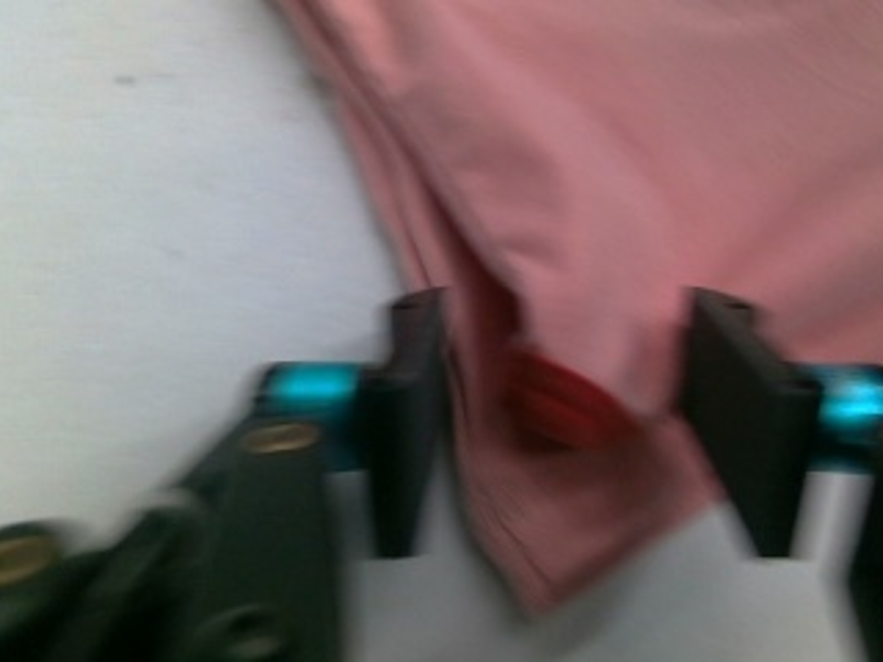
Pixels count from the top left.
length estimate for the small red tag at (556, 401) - 2.2 centimeters
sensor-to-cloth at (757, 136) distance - 16.5 centimeters
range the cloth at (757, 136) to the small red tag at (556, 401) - 11.5 centimeters
